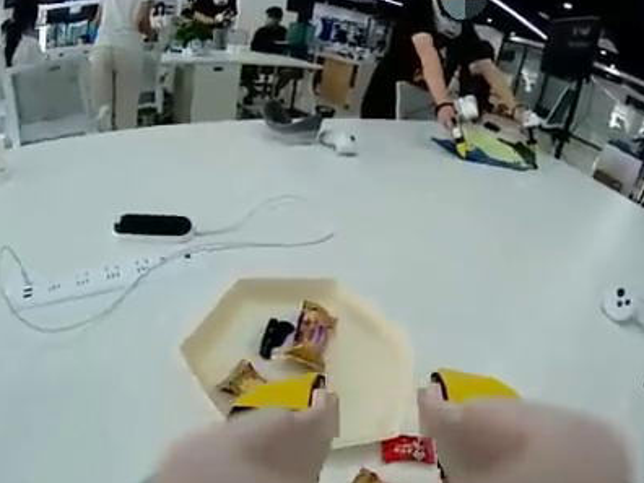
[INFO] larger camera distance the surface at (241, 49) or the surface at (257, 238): the surface at (241, 49)
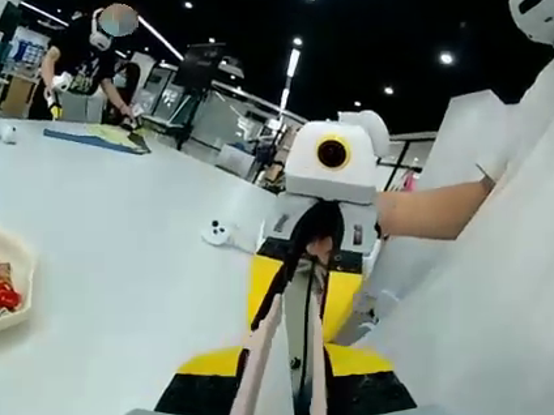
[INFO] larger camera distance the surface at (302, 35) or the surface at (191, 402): the surface at (302, 35)
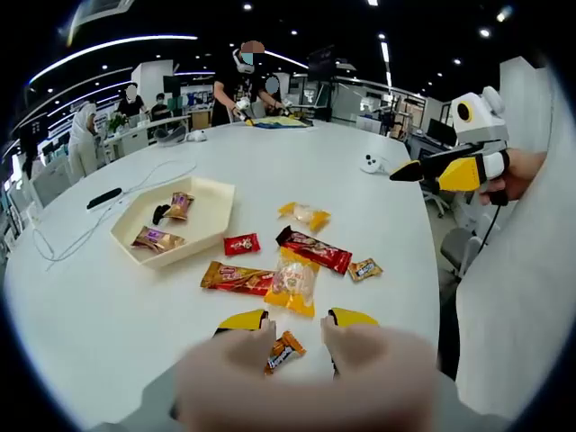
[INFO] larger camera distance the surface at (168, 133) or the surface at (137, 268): the surface at (168, 133)
